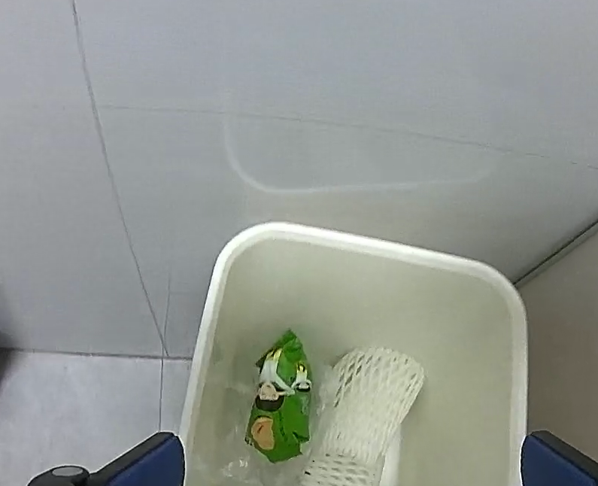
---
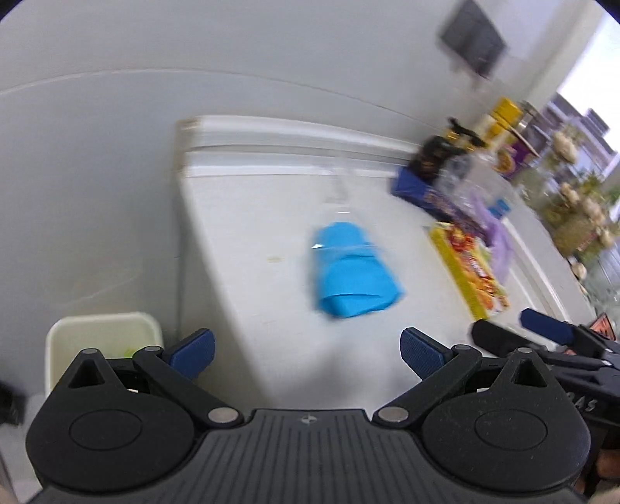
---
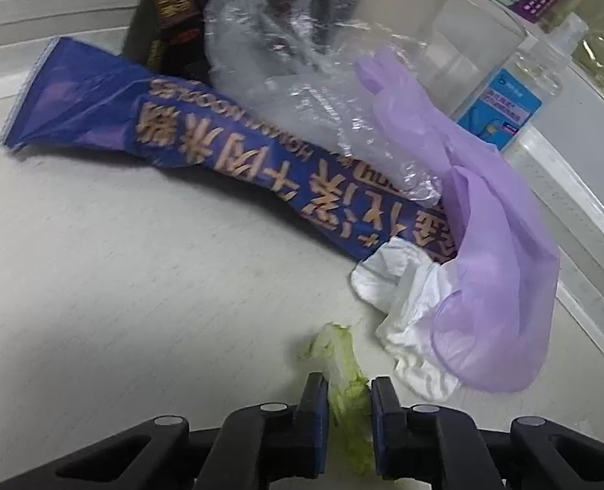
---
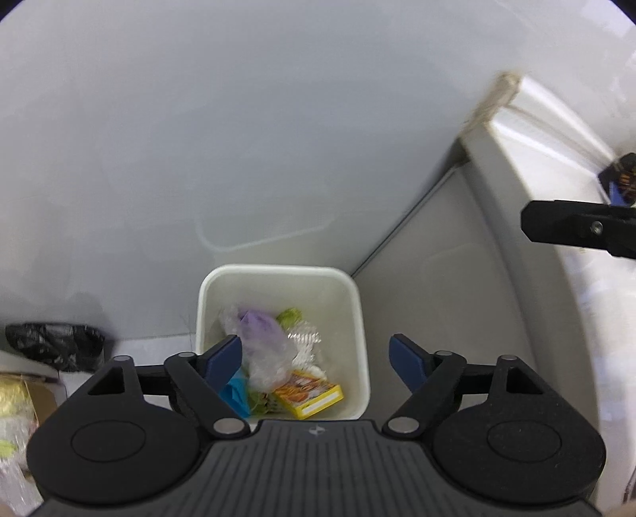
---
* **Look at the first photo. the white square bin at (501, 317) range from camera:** 33 cm
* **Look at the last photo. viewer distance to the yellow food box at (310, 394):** 40 cm
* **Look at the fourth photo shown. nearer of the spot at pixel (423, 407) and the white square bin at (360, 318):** the spot at pixel (423, 407)
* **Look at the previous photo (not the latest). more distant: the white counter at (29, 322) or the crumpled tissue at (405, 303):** the crumpled tissue
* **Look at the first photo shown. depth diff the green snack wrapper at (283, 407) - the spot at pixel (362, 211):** 5 cm
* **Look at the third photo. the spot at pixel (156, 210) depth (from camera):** 18 cm
